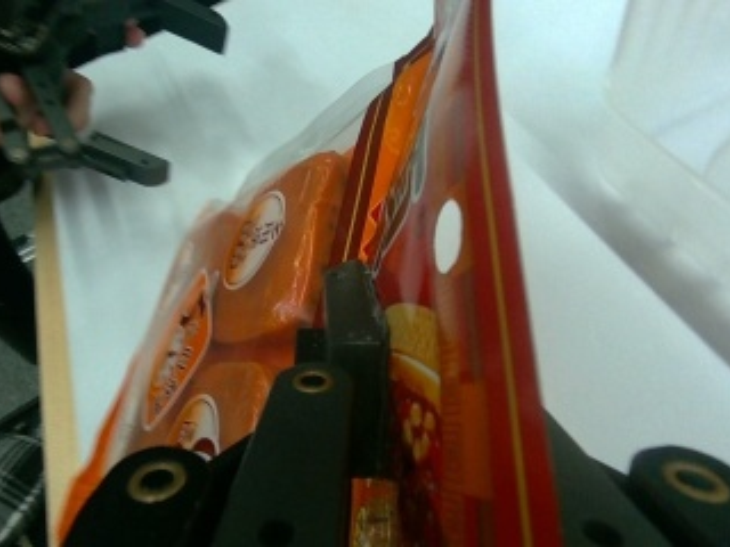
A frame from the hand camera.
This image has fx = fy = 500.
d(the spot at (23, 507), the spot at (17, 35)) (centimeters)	28.9
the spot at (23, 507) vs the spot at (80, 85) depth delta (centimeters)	5.6
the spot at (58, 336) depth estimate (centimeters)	28.4
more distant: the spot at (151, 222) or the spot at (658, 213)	spot at (151, 222)
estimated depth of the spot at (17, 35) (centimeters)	22.9
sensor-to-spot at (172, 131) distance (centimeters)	33.7
